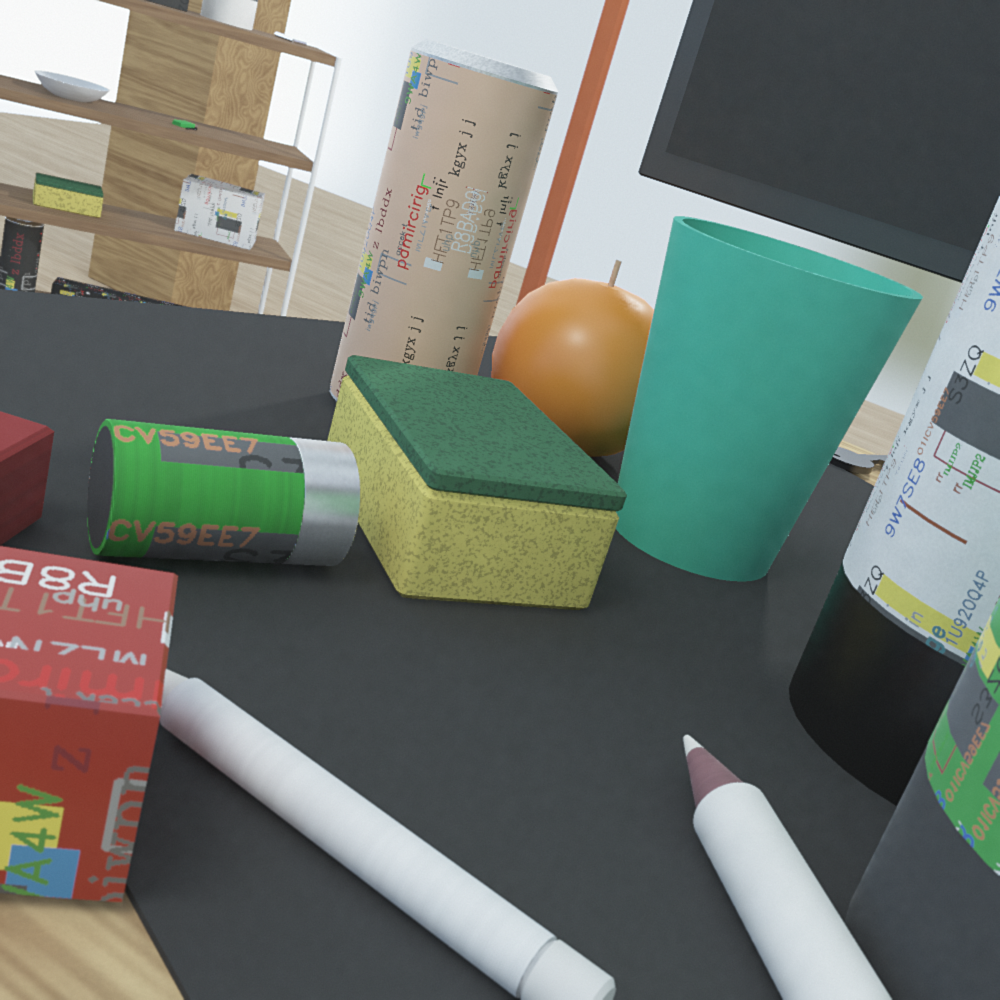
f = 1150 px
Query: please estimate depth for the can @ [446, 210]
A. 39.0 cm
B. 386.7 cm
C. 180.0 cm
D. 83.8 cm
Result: A
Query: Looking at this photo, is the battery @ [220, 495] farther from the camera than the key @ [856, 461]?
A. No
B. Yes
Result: A
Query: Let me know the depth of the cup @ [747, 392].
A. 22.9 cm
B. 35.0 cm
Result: B
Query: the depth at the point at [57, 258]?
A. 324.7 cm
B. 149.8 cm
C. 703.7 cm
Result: A
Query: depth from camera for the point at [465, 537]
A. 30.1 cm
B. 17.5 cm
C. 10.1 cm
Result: A
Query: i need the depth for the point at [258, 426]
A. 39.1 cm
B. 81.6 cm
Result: A
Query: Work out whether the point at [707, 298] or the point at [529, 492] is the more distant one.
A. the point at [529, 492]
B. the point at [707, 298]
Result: B
